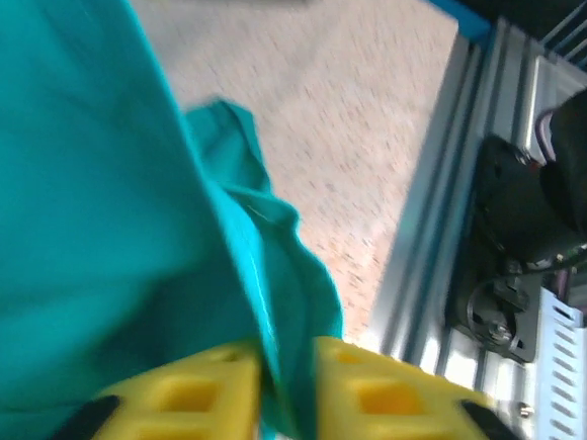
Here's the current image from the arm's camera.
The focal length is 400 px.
How much depth separates the surface at (x=439, y=272) from the surface at (x=341, y=63) (millimetres)? A rough figure will do. Format: JSON Answer: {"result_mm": 57}
Determine the additional camera distance of the surface at (x=558, y=67) over the surface at (x=303, y=38). Answer in millimetres. A rough figure will do. Format: JSON Answer: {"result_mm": 133}
What distance separates the surface at (x=207, y=32) from the camera (millimetres)? A rough figure will do. Format: JSON Answer: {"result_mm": 310}
distance camera the surface at (x=462, y=178)
Answer in millimetres. A rough figure will do. Format: JSON Answer: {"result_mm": 346}
